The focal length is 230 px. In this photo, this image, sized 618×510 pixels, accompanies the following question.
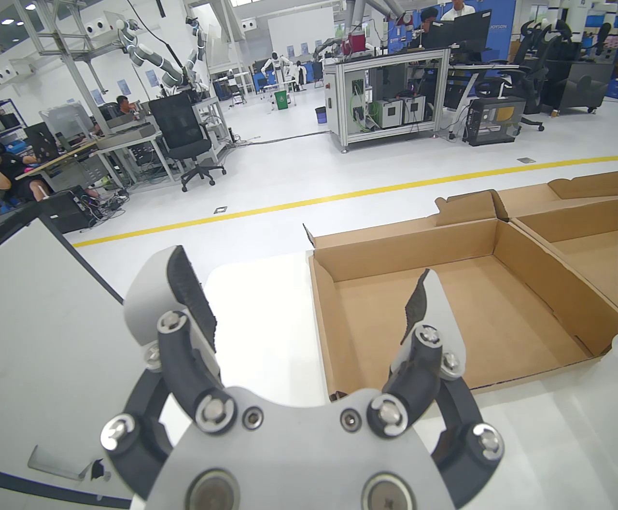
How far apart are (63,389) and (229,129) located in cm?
438.4

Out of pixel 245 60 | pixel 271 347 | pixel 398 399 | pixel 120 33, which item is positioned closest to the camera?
pixel 398 399

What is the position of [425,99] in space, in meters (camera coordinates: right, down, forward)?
(1.468, -1.874, 2.619)

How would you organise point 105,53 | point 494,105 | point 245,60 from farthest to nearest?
point 245,60 → point 105,53 → point 494,105

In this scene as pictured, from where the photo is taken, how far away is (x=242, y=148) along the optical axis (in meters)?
3.791

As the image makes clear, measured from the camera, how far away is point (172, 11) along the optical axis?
3.045m

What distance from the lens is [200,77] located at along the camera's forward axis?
3.631m

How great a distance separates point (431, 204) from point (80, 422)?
2.138 meters

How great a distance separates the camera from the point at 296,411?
0.061m

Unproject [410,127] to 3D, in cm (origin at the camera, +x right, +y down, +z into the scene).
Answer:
(134.3, -159.8, 275.1)

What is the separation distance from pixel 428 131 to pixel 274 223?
8.368ft

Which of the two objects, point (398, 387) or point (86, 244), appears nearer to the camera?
point (398, 387)

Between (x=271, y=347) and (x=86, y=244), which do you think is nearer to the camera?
(x=271, y=347)

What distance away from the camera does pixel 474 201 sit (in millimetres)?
420

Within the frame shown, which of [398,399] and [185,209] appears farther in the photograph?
[185,209]

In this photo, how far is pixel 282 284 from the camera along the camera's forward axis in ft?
1.434

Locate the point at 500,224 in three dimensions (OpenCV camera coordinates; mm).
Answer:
(326, -54, 362)

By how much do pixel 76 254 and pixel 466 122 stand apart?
11.256ft

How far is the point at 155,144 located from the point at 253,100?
4138 millimetres

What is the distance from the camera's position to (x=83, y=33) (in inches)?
111.90

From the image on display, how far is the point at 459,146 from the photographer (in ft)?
8.154

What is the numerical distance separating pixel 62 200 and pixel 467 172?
424.1 centimetres

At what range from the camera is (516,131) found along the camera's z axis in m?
2.420
